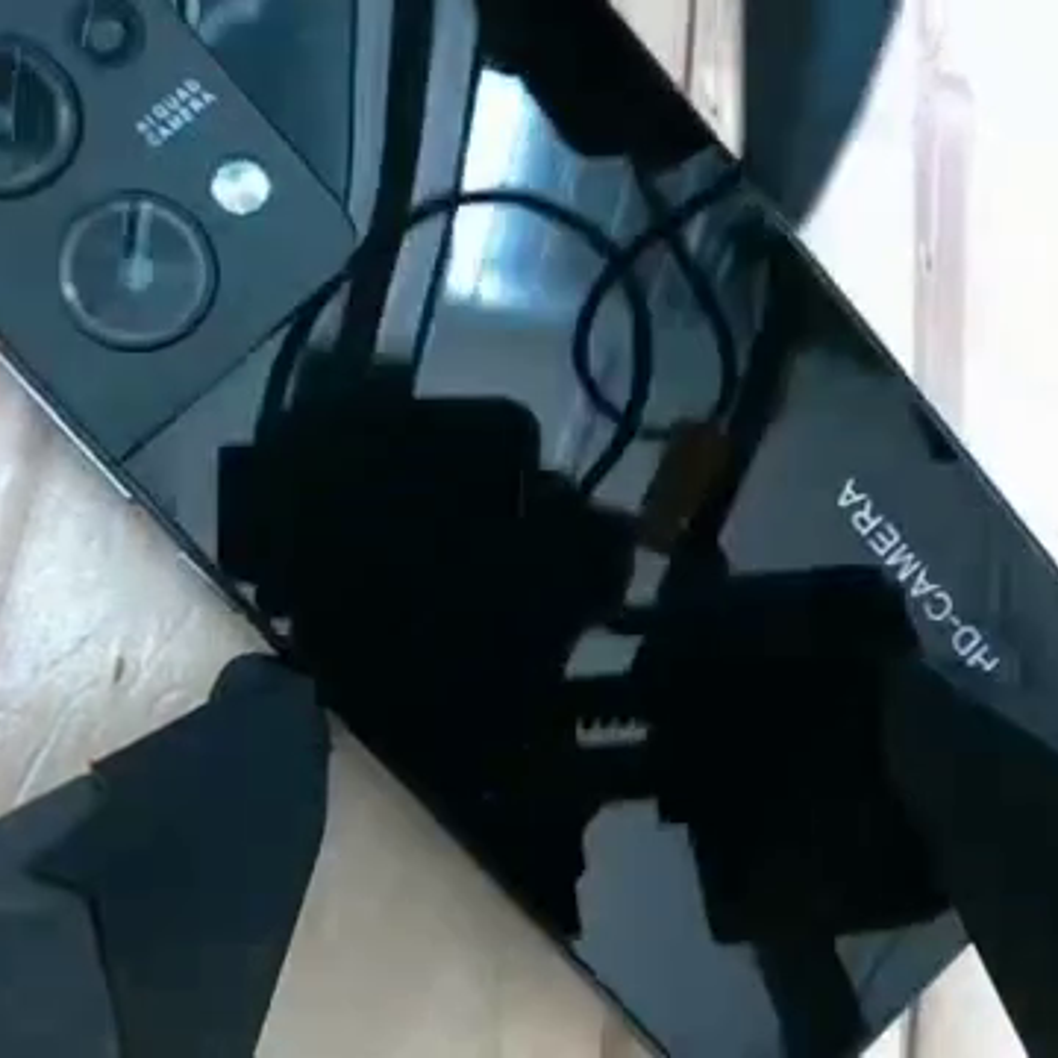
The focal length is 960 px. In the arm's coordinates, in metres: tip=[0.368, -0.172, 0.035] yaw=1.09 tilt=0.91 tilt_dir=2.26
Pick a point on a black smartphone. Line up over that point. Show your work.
Black smartphone: pixel (559, 530)
Where the gripper would land: (624, 705)
Offset right in the image ≈ -0.010 m
Offset up in the image ≈ 0.019 m
Image right, in the arm's axes = (cos(yaw), sin(yaw)) = (cos(1.09), sin(1.09)) = (0.462, 0.887)
Image up, in the arm's axes = (-sin(yaw), cos(yaw)) = (-0.887, 0.462)
Move = offset right · image right + offset up · image up = -0.010 · (0.462, 0.887) + 0.019 · (-0.887, 0.462) = (-0.021, 0.000) m
Target = tip + move = (0.368, -0.172) + (-0.021, 0.000) = (0.347, -0.172) m
Distance to move = √((-0.021)² + 0.000²) = 0.021 m
Lined up to begin with (within 0.02 m)? 0.021 ≥ 0.02, so no
